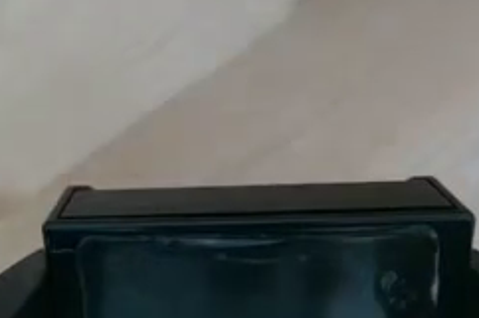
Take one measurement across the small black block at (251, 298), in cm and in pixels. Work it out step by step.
Real size ~ 6.0 cm
Edge pixels: (58, 304), (461, 292)
Size in the image = sqrt((461 - 58)**2 + (304 - 292)**2) = 403 px
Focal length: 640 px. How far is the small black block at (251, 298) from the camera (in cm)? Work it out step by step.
Distance = focal length * real size / size in the image = 640 * 6.0 / 403 = 9.5 cm
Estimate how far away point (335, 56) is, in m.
0.181
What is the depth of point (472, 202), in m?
0.198
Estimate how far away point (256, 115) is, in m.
0.178
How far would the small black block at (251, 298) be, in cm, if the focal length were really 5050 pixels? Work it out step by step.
Distance = focal length * real size / size in the image = 5050 * 6.0 / 403 = 75.2 cm
